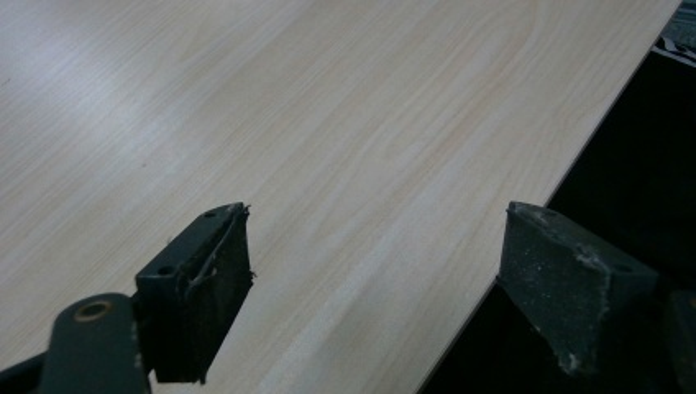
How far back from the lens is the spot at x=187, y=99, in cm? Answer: Its depth is about 21.3 centimeters.
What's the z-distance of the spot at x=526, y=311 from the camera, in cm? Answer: I'd estimate 8.8 centimeters.
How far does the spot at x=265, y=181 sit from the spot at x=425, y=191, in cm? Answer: Around 7.5 centimeters, point to point.
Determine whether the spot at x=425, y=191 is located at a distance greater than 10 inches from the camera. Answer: No
